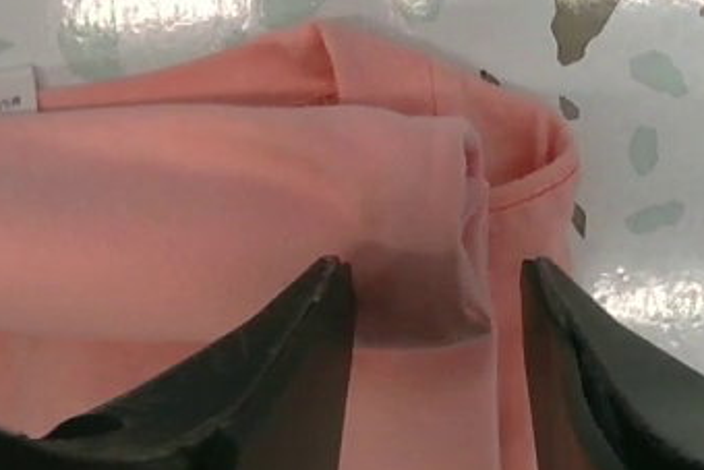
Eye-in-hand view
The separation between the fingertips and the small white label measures 0.123 meters.
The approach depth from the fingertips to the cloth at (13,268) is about 0.011 meters.
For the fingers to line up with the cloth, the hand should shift 0.087 meters left.
